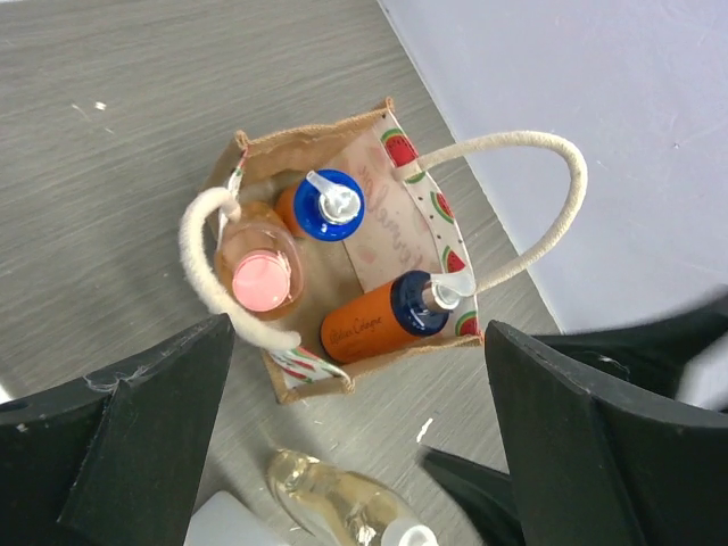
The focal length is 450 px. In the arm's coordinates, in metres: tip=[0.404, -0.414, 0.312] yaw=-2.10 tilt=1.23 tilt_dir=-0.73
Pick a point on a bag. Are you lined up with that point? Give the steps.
Bag: at (407, 232)
Spot straight below the gripper: (198, 375)
Offset right in the picture ≈ 0.152 m
Offset up in the picture ≈ 0.128 m
Picture right, in the arm's axes = (cos(yaw), sin(yaw)) = (cos(-2.10), sin(-2.10)) = (-0.505, -0.863)
Picture up, in the arm's axes = (-sin(yaw), cos(yaw)) = (0.863, -0.505)
Move = offset right × picture right + offset up × picture up = 0.152 × (-0.505, -0.863) + 0.128 × (0.863, -0.505) = (0.034, -0.196) m
Target = tip + move = (0.404, -0.414) + (0.034, -0.196) = (0.438, -0.610) m
Length of the move = √(0.034² + (-0.196)²) = 0.199 m
Lined up (within 0.02 m)? 0.199 ≥ 0.02, so no
